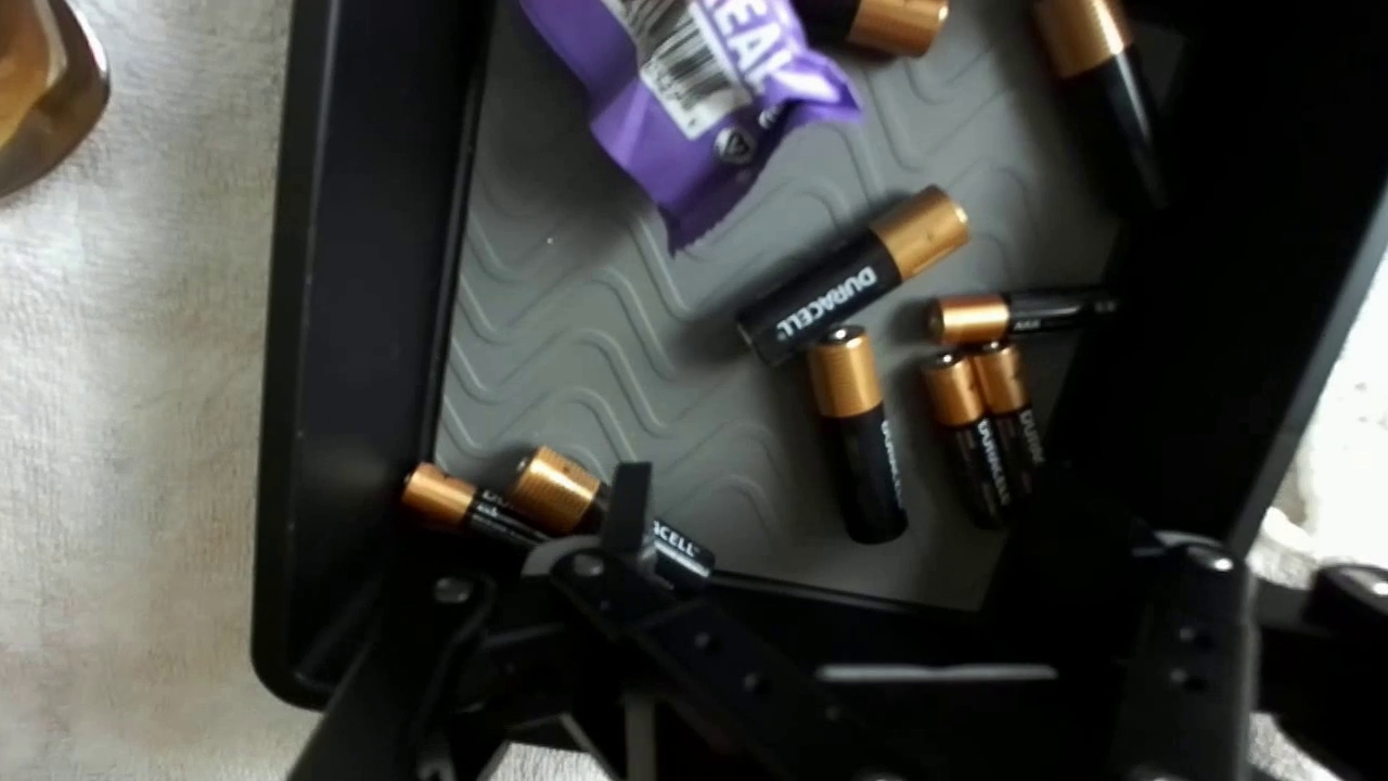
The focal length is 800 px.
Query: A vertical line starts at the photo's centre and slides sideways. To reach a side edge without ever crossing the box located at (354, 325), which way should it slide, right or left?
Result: Right.
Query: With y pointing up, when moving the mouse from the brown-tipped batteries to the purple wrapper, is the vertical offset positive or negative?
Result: Positive.
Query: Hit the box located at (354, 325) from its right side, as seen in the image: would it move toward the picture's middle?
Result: No.
